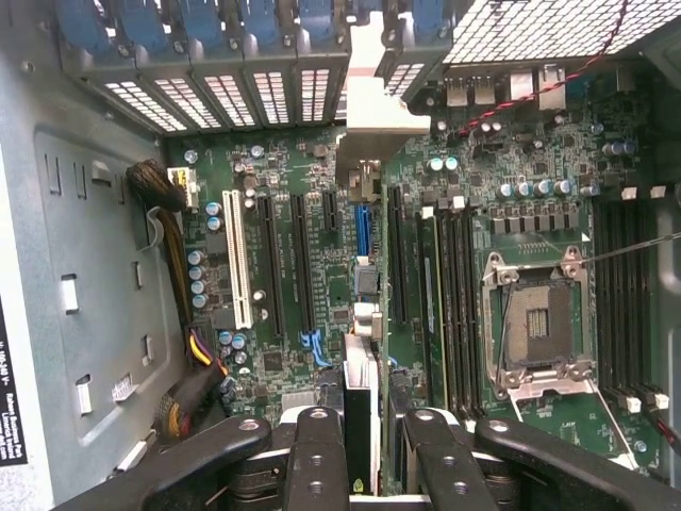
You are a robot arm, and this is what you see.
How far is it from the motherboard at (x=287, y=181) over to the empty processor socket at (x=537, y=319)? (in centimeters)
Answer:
19.4
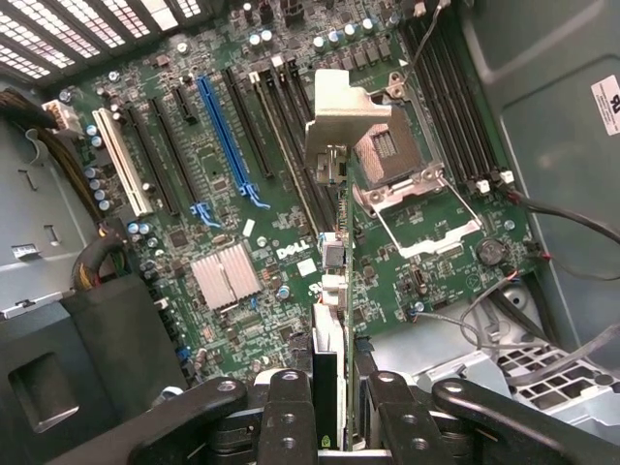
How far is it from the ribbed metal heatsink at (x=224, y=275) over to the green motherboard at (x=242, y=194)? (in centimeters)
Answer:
6.6
